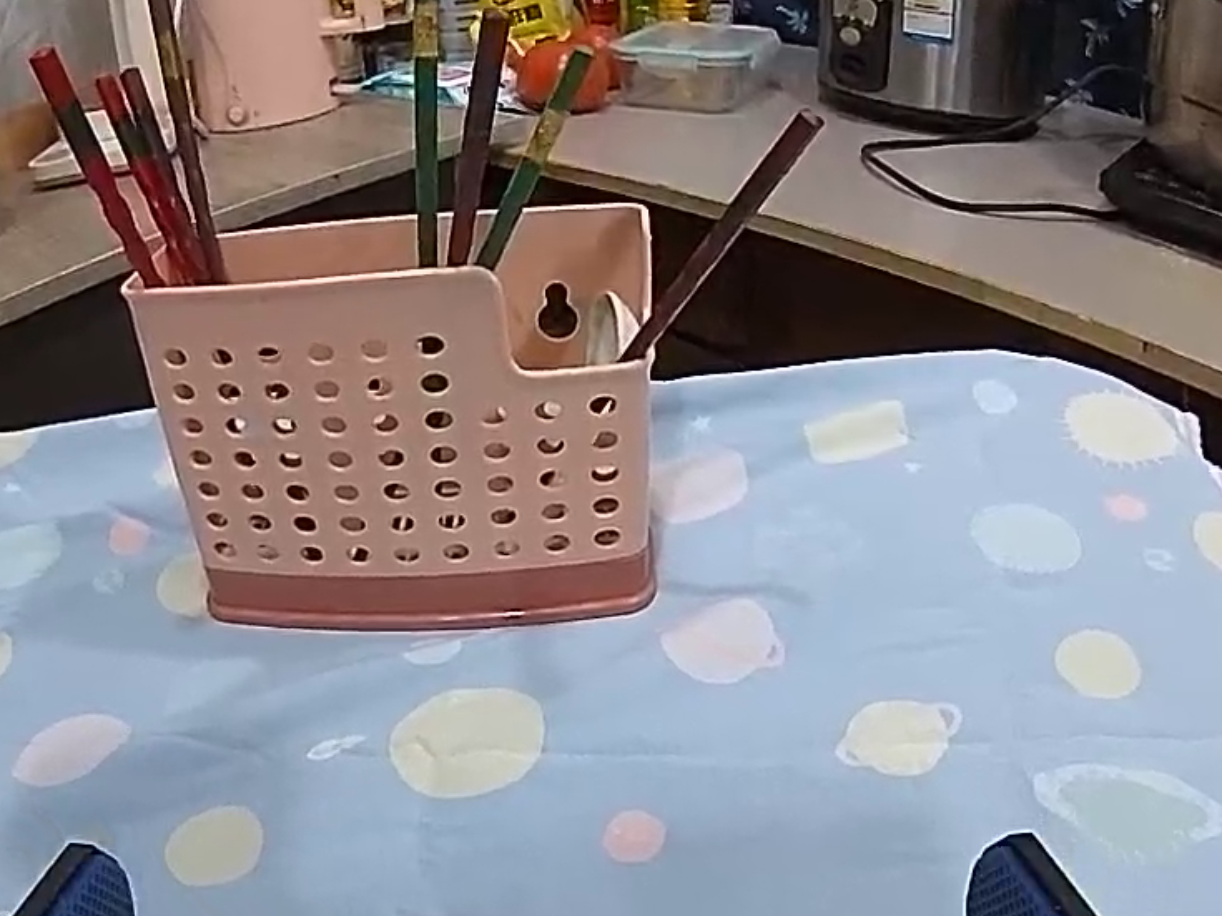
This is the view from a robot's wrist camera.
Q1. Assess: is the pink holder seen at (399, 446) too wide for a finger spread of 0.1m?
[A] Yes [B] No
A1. [A] Yes

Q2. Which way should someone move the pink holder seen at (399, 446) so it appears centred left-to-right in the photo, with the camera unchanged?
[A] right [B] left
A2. [A] right

